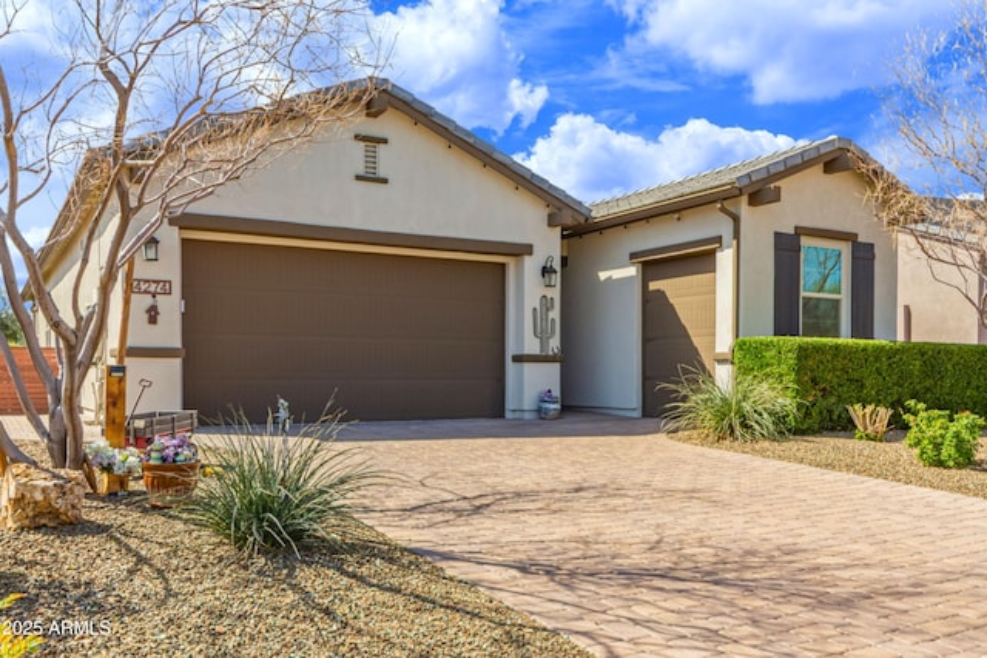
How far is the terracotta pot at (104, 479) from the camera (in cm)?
583.2
